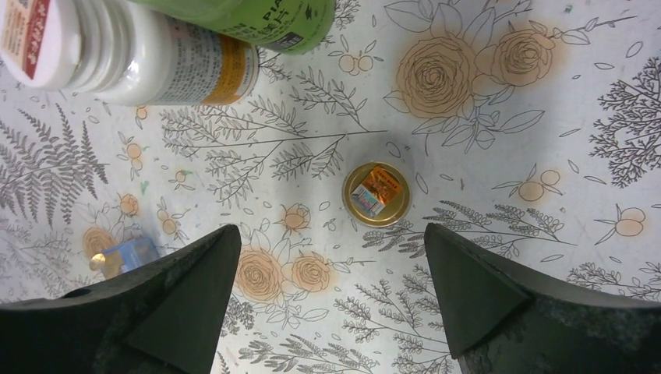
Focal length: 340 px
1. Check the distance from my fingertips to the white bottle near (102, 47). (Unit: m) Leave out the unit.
0.109
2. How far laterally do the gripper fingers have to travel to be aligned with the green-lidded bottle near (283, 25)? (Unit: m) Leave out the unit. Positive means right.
-0.021
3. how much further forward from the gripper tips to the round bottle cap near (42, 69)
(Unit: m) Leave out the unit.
0.018
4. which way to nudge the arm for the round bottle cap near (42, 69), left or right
left
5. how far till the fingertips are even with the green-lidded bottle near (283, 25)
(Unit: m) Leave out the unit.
0.065
